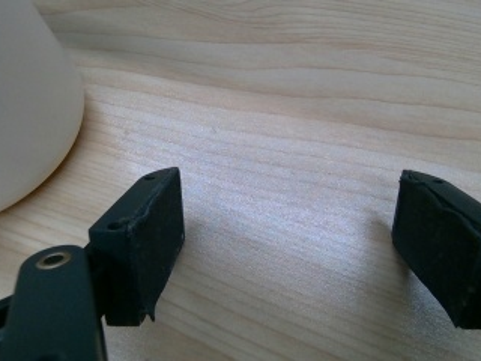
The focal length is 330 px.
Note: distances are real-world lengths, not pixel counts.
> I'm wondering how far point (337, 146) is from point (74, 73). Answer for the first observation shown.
101 millimetres
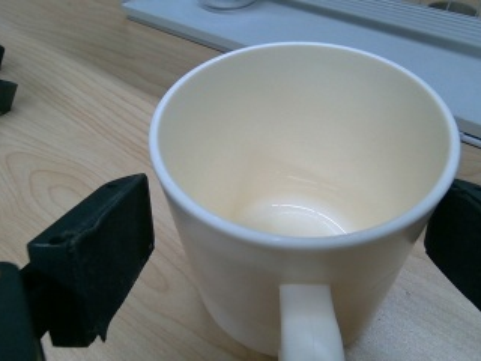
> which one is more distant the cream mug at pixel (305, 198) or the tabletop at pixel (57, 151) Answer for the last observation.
The tabletop
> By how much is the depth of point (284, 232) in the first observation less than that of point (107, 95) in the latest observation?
161 millimetres
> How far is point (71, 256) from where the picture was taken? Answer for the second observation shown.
63 millimetres
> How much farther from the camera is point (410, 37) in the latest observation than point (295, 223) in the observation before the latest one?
153 millimetres
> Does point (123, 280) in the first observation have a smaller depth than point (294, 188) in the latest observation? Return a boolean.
True
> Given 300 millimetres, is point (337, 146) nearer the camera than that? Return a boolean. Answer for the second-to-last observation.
True
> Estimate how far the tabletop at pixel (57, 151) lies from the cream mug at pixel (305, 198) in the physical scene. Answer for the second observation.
171 millimetres
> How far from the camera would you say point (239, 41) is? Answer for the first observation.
149 millimetres
